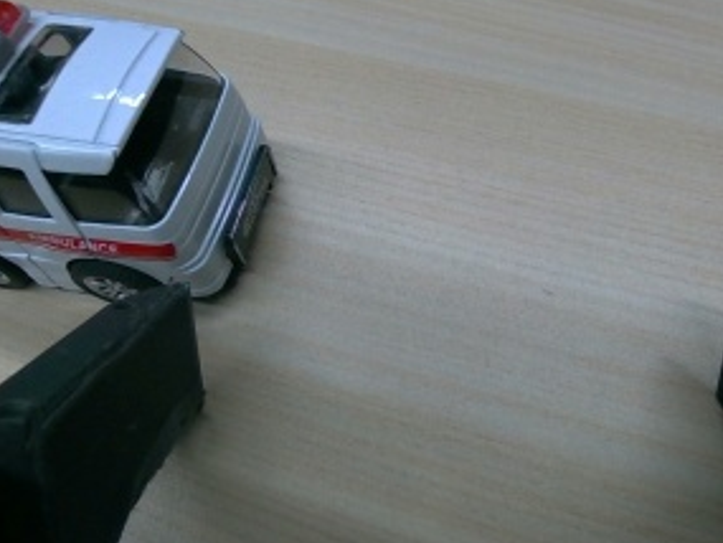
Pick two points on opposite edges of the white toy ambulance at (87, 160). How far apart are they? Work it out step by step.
Real size ≈ 4.9 cm
Endpoints: (67, 287), (110, 19)
Apparent size = √((110 − 67)² + (287 − 19)²) = 271 px
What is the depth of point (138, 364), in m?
0.066
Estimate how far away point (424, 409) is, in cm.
9.7
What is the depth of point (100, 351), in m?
0.062
